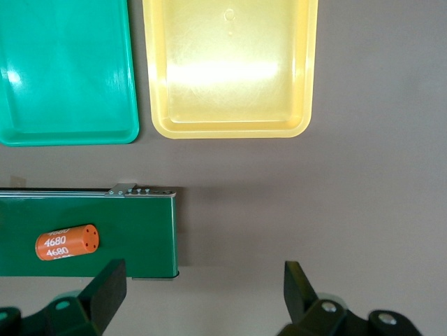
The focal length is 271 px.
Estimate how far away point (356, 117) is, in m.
0.469
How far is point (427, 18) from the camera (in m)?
0.431
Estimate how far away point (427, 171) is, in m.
0.490
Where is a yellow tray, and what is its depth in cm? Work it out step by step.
Pixel: (231, 76)
Edges: (148, 69), (313, 69)
Size in the image = 313 - 148 = 165 px
Physical size ≈ 26.6 cm
Depth = focal length × physical size / size in the image = 271 × 26.6 / 165 = 43.7 cm
